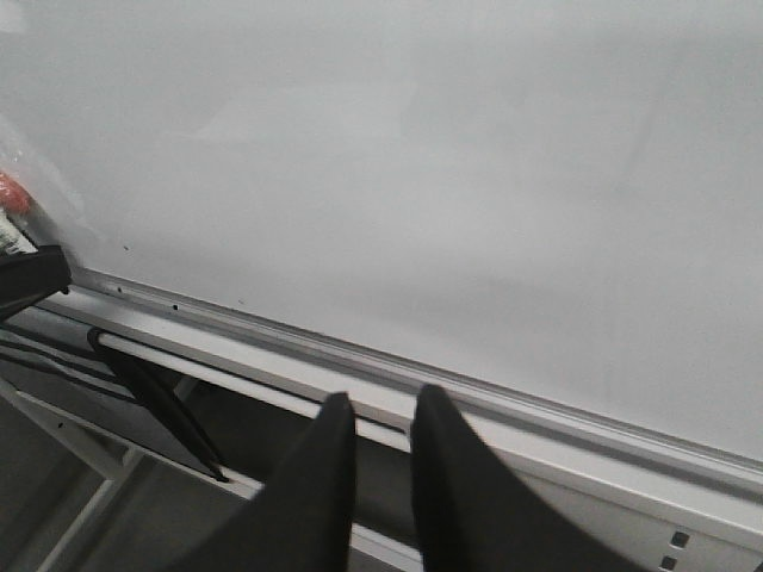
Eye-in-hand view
**Question:** fingertips to the whiteboard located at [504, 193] under 4.6 cm? Return a boolean.
**Answer:** False

